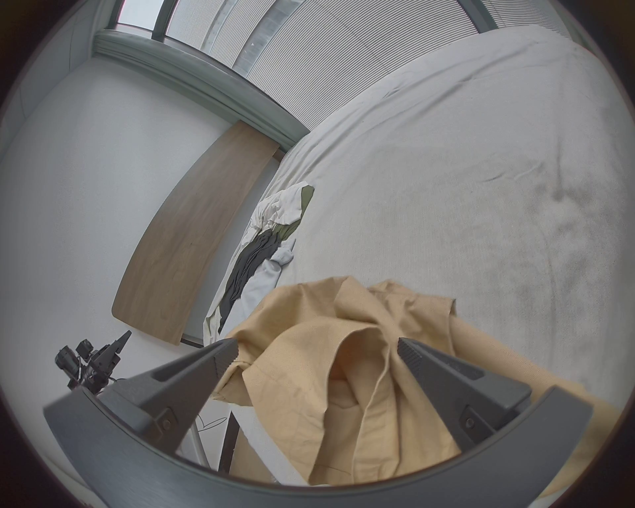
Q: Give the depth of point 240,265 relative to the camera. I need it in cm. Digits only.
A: 52.4
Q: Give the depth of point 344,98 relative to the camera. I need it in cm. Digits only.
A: 85.1
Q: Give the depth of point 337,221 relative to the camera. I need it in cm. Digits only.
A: 31.4
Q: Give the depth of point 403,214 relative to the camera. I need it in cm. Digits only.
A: 20.8
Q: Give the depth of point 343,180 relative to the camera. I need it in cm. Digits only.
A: 36.5
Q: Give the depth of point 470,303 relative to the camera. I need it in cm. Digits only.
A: 11.3
